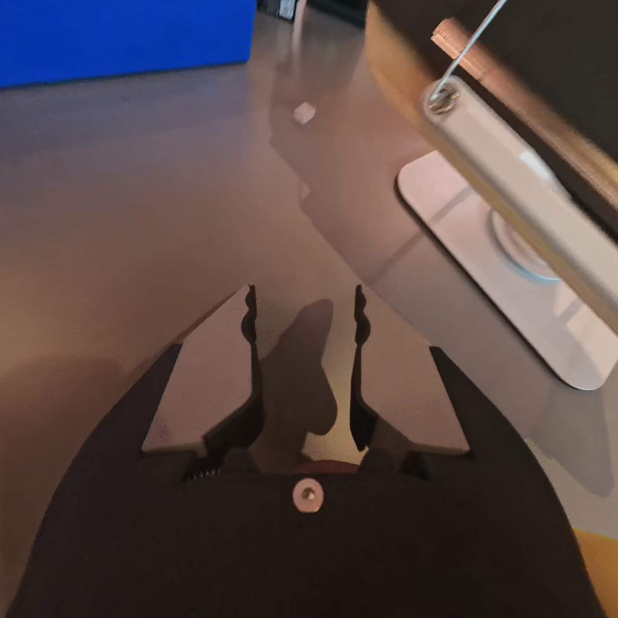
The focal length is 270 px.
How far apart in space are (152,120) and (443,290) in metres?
0.245

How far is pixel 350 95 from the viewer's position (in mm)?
255

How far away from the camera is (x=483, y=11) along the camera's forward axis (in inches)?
4.54

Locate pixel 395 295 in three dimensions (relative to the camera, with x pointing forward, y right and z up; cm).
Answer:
(19.0, 6.1, 0.9)

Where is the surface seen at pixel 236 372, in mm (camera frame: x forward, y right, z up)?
(80, -22, -20)

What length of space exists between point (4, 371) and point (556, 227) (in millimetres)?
250

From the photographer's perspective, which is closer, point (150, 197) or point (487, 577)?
point (487, 577)

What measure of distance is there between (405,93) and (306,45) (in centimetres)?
20.1

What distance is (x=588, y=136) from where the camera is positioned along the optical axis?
11.0 cm

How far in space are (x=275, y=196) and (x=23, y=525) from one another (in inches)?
8.36

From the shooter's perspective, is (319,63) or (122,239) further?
(319,63)

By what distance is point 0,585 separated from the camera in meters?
0.100

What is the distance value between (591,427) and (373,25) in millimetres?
288

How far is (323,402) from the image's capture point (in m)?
0.152

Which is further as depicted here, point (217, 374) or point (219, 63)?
point (219, 63)

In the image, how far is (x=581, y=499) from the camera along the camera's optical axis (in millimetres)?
170

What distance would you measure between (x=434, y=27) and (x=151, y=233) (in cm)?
17.8

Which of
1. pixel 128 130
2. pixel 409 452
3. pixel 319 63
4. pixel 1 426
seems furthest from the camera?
pixel 319 63

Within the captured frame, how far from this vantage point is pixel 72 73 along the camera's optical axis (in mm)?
179

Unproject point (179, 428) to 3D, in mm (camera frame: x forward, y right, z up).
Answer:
(64, -32, -29)

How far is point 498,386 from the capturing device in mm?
184

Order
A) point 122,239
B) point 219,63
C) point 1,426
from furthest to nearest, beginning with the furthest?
point 219,63, point 122,239, point 1,426

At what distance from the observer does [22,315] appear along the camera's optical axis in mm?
132
